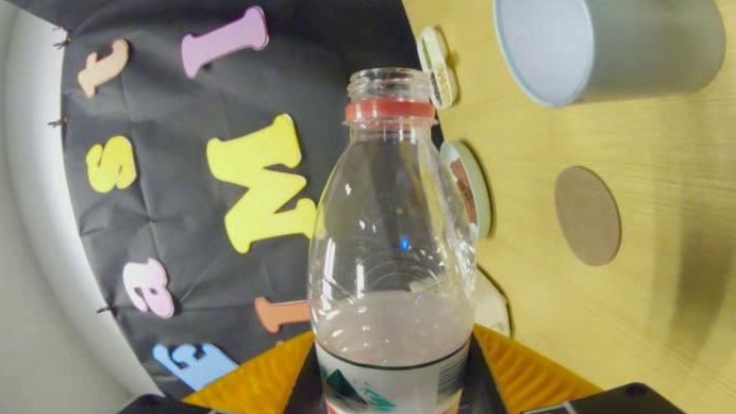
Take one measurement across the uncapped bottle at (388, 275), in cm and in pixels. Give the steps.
Physical size ≈ 5.6 cm
Endpoints: (309, 274), (474, 277)
Size in pixels = √((474 − 309)² + (277 − 274)²) = 165 px
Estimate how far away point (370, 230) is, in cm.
10.3
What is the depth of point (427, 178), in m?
0.108
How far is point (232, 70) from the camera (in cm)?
81.1
